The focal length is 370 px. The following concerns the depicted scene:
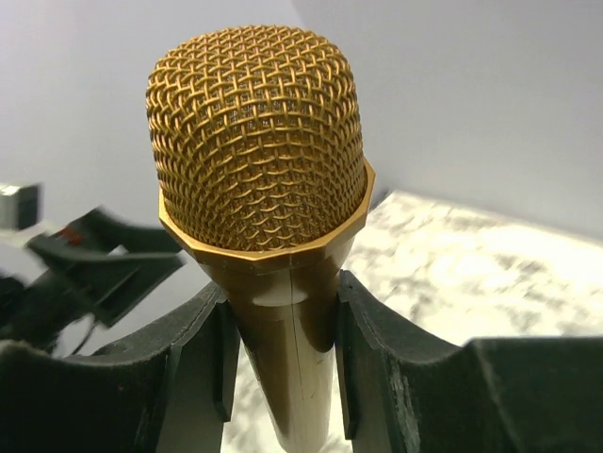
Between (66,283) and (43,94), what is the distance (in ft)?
1.376

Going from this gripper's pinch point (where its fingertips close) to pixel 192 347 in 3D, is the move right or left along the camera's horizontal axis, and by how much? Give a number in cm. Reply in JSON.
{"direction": "left", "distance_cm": 1.7}

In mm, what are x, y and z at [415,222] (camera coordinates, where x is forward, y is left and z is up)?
(817, -245, 14)

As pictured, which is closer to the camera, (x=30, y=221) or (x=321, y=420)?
(x=321, y=420)

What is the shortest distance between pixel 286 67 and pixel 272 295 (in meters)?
0.054

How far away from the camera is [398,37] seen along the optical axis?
612mm

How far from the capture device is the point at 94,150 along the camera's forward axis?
637mm

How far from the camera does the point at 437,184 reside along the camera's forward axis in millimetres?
803

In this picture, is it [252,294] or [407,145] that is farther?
[407,145]

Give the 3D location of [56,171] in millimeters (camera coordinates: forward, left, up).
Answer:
(614, 416, 96)

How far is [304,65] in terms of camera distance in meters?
0.076

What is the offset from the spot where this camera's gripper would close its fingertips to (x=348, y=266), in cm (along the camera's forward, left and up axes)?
(66.5, -10.3, -6.4)

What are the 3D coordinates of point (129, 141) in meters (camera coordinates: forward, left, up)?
(0.663, 0.315, 0.157)

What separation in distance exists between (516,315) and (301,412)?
517 millimetres

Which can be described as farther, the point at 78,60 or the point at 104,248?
the point at 78,60

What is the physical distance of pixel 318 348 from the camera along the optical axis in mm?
121

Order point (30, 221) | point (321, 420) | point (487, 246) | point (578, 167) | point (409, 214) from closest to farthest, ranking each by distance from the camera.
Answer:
point (321, 420)
point (30, 221)
point (578, 167)
point (487, 246)
point (409, 214)

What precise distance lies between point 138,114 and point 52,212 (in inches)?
8.87

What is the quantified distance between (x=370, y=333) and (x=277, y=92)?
0.054m

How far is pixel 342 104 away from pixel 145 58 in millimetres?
682

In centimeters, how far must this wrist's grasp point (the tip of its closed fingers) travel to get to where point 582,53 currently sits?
48.1

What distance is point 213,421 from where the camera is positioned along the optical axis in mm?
92

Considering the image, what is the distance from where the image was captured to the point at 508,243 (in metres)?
0.654

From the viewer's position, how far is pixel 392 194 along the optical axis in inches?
36.97

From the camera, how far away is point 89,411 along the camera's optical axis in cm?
4.6

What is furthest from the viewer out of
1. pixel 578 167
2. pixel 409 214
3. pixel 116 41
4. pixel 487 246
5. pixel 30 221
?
pixel 409 214

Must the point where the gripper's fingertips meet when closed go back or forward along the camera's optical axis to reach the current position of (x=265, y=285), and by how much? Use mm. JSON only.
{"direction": "back", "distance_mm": 59}
